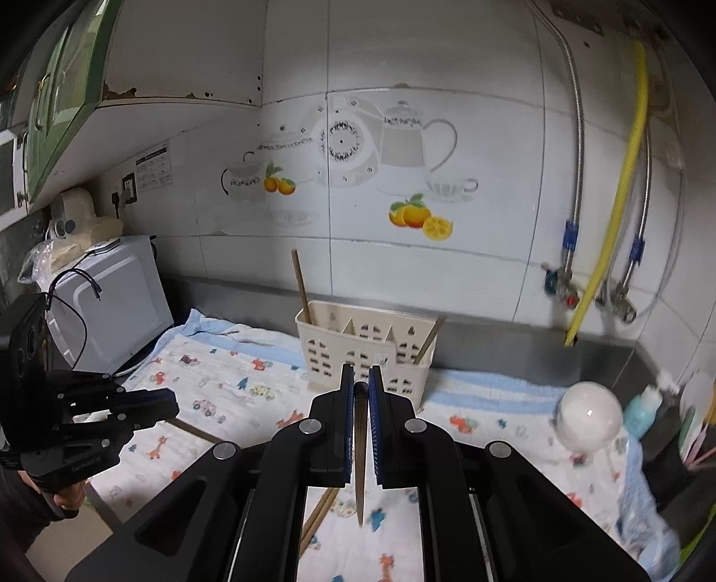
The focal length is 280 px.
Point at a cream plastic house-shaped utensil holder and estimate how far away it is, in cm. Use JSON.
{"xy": [364, 338], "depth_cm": 35.1}
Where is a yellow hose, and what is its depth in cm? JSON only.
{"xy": [580, 314], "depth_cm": 36.1}
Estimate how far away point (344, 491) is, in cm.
29.3
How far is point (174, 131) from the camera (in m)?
0.39
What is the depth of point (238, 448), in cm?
6.8
